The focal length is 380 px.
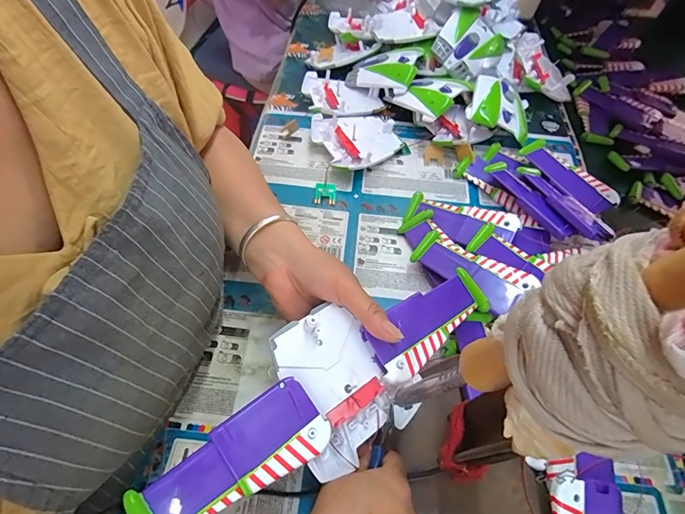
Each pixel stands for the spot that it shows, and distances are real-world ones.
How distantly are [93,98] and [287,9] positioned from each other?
30.11 inches

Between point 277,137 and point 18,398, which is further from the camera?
point 277,137

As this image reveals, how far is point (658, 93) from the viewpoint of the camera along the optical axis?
582 mm

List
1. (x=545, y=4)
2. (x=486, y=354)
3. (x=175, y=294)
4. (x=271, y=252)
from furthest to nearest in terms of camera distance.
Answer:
(x=545, y=4), (x=271, y=252), (x=175, y=294), (x=486, y=354)

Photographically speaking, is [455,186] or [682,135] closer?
[455,186]

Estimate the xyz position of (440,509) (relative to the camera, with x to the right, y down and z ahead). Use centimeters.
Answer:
(7.4, 19.0, 28.3)

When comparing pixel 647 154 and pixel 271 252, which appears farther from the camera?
pixel 647 154

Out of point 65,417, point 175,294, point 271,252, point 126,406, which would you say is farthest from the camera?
point 271,252

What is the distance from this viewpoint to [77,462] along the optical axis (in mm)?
199

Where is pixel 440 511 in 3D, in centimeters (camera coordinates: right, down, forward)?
(7.3, 19.1, 28.3)

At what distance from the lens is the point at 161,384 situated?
0.811 feet

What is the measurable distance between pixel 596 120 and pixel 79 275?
0.66 m

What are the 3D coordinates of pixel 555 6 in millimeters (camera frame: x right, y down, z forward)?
(393, -461, 694)

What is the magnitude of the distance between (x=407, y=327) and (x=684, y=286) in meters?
0.23

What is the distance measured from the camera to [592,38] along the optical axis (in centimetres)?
63.8

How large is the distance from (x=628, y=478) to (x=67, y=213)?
0.45 metres

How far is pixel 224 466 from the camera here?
23.4 centimetres

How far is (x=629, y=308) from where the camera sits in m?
0.09

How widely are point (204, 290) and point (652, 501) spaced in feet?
1.28

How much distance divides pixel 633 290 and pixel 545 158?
442 millimetres

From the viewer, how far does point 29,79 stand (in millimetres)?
177

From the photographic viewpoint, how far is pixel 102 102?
8.34 inches

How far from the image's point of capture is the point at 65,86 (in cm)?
19.6
